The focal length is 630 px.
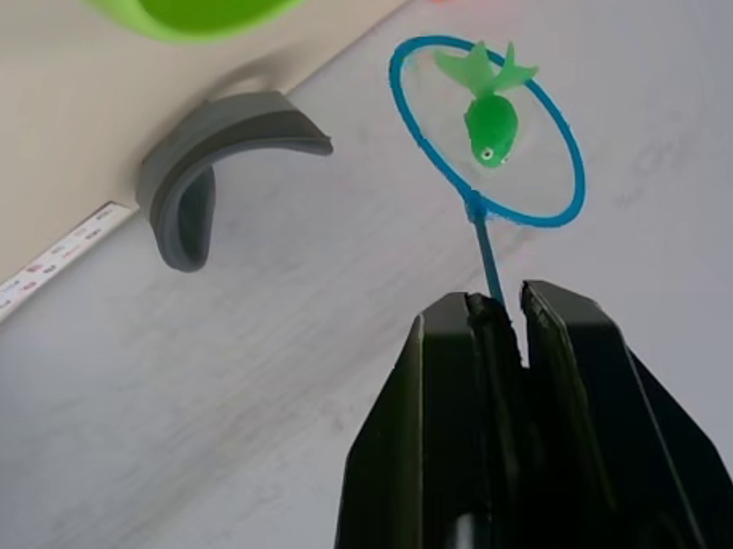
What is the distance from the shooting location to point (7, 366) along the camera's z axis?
0.619 m

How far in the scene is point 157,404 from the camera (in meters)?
0.612

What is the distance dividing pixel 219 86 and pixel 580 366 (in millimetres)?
503

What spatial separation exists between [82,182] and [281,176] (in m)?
0.172

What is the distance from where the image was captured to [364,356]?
24.08 inches

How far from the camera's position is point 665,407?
0.209 feet

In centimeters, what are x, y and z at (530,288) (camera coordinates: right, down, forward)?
(2.2, 0.2, 8.3)

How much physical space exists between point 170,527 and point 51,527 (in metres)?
0.110

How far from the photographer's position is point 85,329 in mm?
619

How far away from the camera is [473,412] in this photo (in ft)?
0.213

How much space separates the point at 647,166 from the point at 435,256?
218 mm

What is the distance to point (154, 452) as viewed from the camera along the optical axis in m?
0.613

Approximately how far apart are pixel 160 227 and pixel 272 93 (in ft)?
0.499

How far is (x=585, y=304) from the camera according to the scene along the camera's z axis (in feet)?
0.254

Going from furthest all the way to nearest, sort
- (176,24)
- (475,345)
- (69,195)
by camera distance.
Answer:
(69,195) → (176,24) → (475,345)

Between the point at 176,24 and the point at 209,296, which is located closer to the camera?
the point at 176,24

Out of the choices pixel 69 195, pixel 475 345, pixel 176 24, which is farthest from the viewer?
pixel 69 195

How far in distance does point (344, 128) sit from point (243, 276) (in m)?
0.171

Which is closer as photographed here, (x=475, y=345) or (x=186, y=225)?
(x=475, y=345)

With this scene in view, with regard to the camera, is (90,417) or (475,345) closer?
(475,345)

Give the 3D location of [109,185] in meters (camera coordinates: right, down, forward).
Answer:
(-0.217, -0.076, 0.548)

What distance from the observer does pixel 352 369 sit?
61.2 centimetres

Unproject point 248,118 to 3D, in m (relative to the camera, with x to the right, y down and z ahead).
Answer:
(-0.097, -0.129, 0.525)
